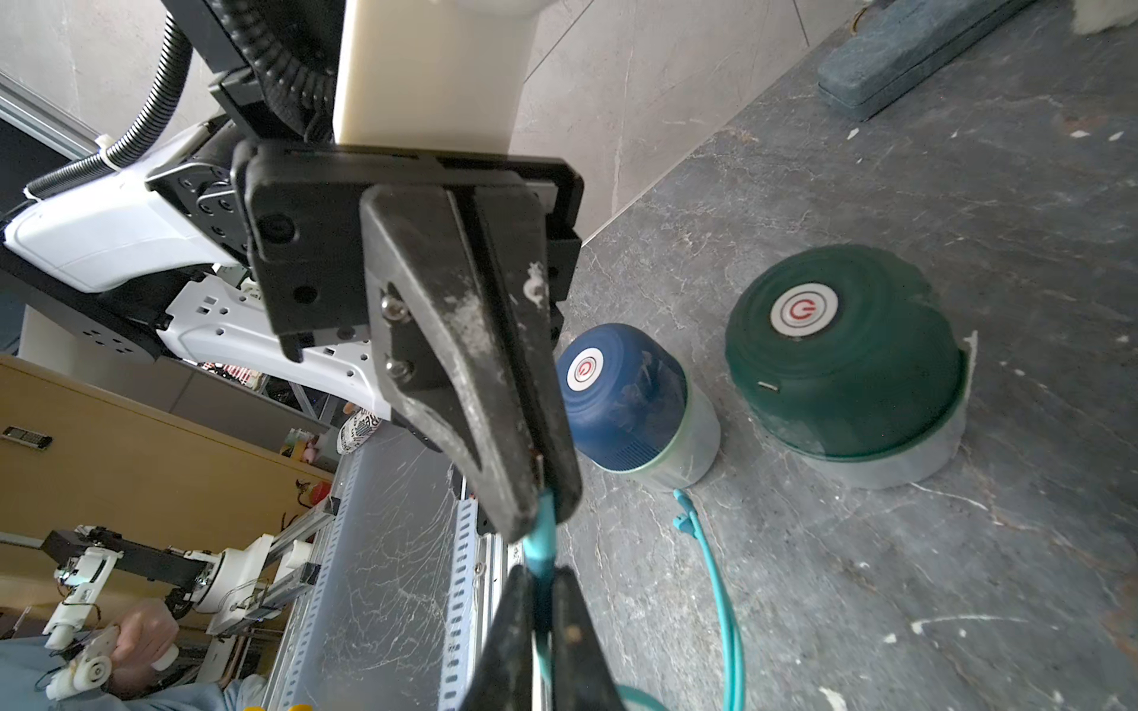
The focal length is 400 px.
which way does the dark blue grinder at [622, 394] need to move to get to the dark green grinder at [844, 351]? left or right? right
Would a 20 centimetres gap between the fingers be wide enough for the dark blue grinder at [622, 394]? Yes.
The dark blue grinder at [622, 394] stays put; to reach it, must the dark green grinder at [844, 351] move farther from the camera or closer to it? farther
